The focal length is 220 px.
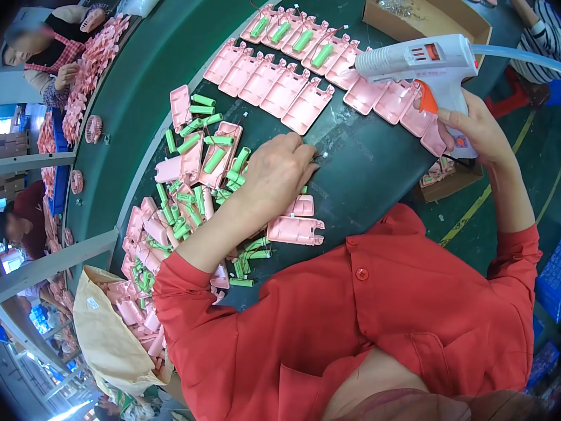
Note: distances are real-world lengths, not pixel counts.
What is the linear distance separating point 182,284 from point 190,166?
0.209 m

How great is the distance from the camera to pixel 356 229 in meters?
0.340

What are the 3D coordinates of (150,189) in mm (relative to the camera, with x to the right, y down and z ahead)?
(-298, -49, 433)

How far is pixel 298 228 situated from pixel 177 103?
13.33 inches

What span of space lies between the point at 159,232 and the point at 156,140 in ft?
0.655

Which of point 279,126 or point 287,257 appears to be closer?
point 279,126

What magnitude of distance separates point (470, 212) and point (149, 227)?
148.6 centimetres

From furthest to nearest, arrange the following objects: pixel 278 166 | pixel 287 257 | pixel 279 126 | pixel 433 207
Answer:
pixel 433 207 → pixel 287 257 → pixel 279 126 → pixel 278 166

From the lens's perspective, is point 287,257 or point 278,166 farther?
point 287,257

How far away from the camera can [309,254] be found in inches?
14.60

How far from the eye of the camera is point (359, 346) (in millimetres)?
166

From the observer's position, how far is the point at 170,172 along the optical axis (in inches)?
15.34

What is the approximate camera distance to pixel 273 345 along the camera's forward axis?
7.01 inches

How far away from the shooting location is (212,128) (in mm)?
358

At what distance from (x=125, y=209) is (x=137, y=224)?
7.2 centimetres

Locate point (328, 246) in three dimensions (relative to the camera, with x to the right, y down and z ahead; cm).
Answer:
(8.0, 6.1, 35.8)

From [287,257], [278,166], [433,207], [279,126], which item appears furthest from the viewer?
[433,207]

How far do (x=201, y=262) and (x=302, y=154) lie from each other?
0.198 meters

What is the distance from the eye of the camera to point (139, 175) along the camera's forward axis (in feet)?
1.406

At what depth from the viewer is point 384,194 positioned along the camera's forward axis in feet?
1.042

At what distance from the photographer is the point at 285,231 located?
1.202 feet

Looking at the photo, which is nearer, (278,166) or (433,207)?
(278,166)

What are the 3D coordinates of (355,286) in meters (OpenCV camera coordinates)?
(0.086, 0.088, 0.229)
